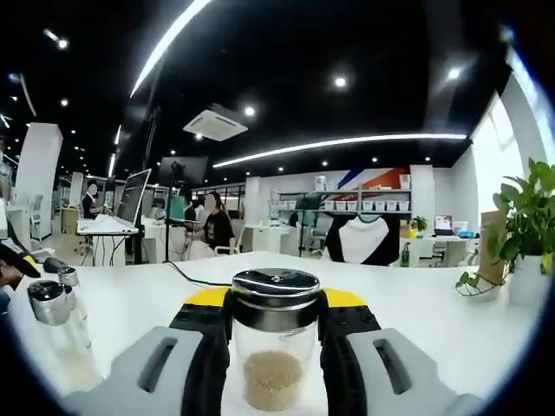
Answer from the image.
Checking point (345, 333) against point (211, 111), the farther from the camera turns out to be point (211, 111).
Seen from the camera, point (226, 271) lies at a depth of 0.62 m.
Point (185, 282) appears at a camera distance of 0.46 m.
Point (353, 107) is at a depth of 2.73 m.
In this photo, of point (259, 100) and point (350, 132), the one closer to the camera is point (259, 100).
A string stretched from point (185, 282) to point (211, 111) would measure 2.79 m.
